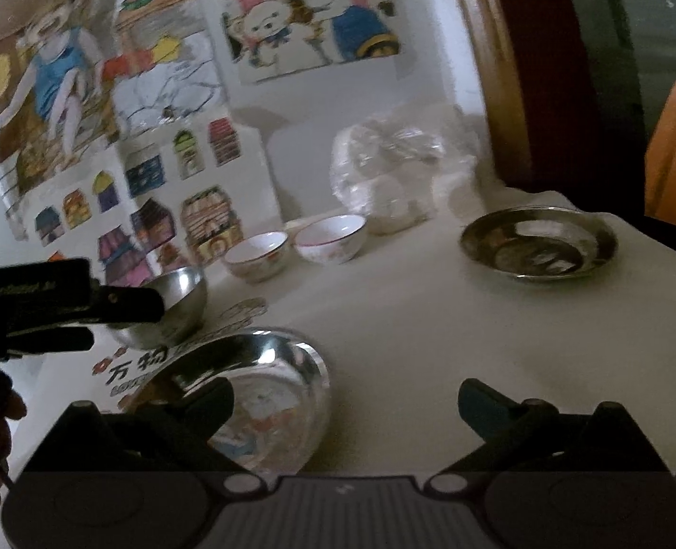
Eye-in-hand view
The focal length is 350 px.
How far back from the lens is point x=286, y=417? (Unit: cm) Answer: 20.6 centimeters
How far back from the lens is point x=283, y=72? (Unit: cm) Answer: 42.7 centimeters
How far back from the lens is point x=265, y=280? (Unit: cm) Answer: 42.1 centimeters
